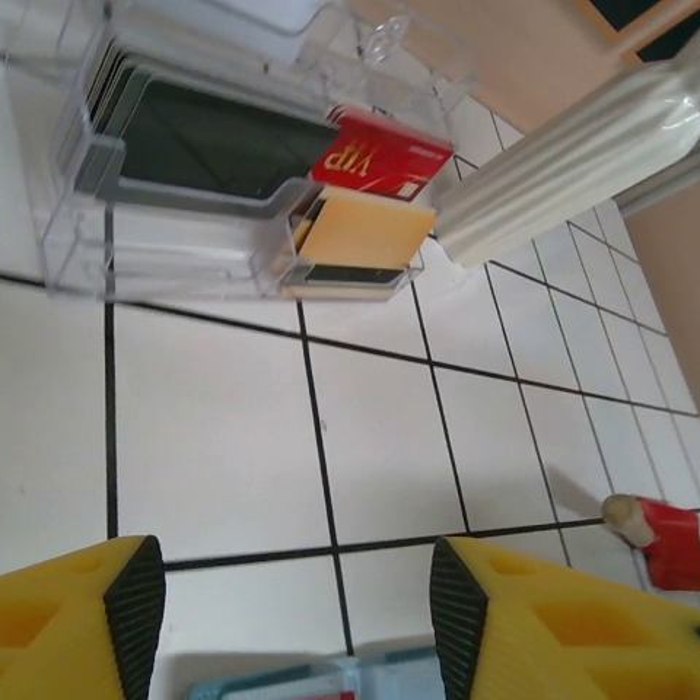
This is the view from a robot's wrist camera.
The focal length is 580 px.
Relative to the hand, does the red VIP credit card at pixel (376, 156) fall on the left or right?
Right.
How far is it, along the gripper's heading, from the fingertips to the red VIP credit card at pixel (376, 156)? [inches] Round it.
8 inches.
